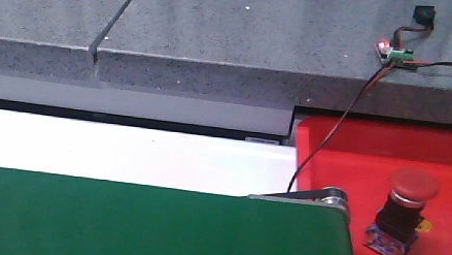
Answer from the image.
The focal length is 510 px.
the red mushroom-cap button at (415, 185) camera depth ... 40.6 cm
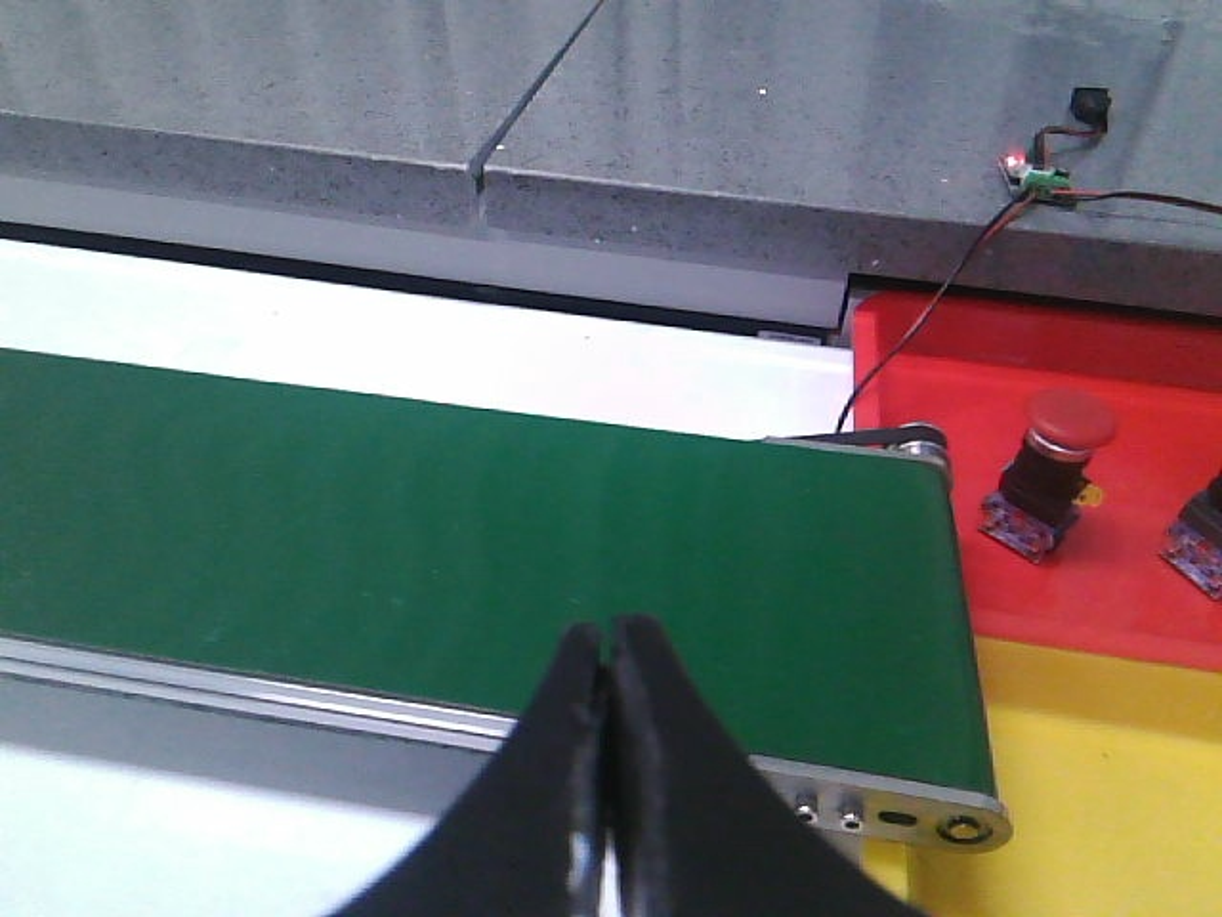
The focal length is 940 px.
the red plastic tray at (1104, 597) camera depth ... 43.0 cm
